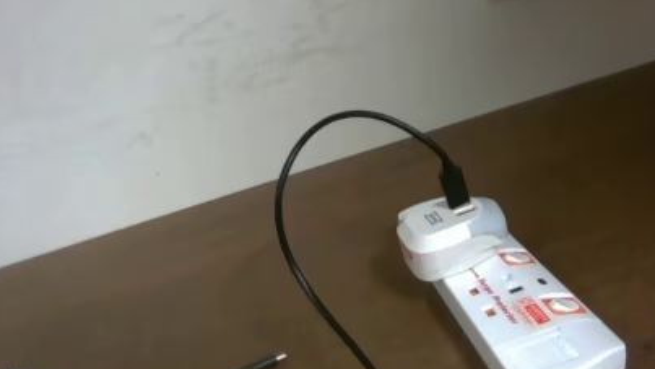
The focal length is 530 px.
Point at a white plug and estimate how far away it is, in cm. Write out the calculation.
Position in the image: (452, 238)
Opposite edges: (403, 250), (504, 217)
Apparent span = √((504 − 403)² + (250 − 217)²) = 106 px
Physical span ≈ 7.0 cm
Distance = focal length × physical span / apparent span = 530 × 7.0 / 106 = 35.0 cm
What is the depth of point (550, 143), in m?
0.536
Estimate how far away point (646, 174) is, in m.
0.442
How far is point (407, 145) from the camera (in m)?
0.622
